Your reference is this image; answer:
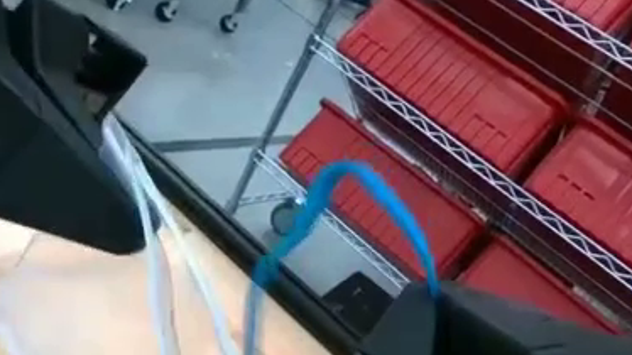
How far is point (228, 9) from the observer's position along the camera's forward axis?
165.96 inches

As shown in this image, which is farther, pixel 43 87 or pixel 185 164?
pixel 185 164

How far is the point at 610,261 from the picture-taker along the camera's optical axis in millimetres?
1000

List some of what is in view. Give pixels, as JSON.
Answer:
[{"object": "blue band", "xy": [325, 264]}]

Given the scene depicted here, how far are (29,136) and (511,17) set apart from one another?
1205mm

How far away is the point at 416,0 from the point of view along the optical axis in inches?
52.67

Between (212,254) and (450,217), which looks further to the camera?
(450,217)

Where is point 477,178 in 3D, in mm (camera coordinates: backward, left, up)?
(-1180, -359, -2)

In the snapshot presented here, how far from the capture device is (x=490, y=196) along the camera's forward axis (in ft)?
4.006

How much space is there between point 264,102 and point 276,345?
272.6 cm

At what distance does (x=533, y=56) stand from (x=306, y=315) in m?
1.016

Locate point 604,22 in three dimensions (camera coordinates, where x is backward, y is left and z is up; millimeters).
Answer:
(-1021, -561, 302)

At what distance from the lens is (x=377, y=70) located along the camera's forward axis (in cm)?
130.0

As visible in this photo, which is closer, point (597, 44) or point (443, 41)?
point (597, 44)

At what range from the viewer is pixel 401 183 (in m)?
1.372

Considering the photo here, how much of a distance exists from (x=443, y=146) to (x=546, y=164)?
22.3cm

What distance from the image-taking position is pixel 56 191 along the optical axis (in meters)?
0.138

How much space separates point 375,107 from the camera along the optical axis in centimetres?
134.4
